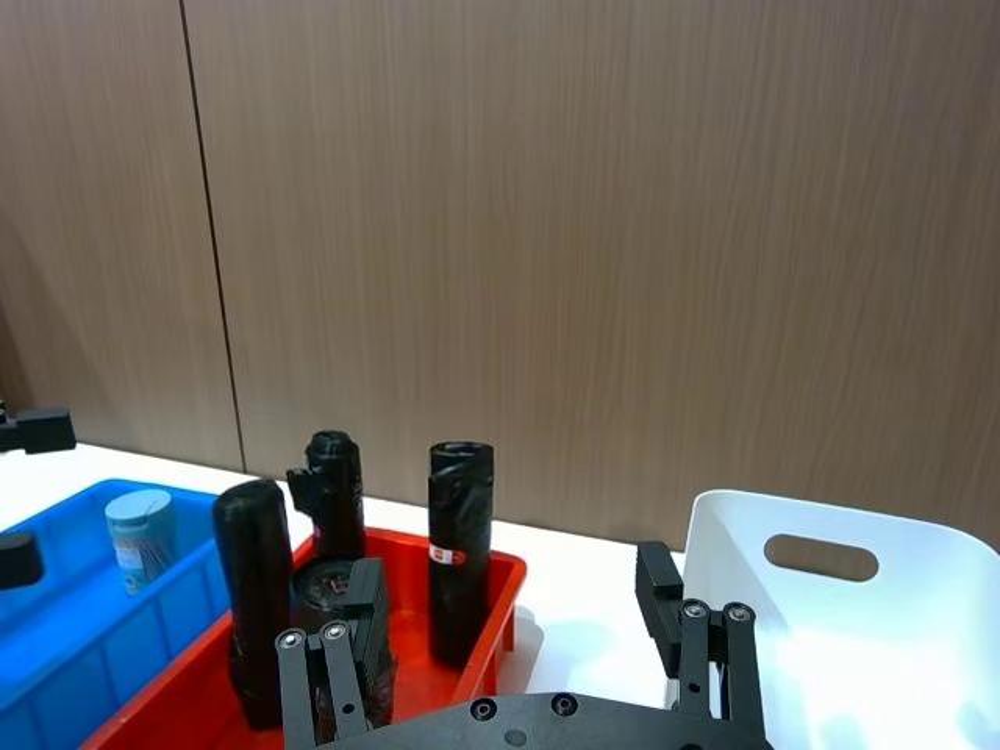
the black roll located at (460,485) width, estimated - 0.041 meters.
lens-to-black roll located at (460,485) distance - 0.418 meters.
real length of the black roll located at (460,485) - 0.164 meters.
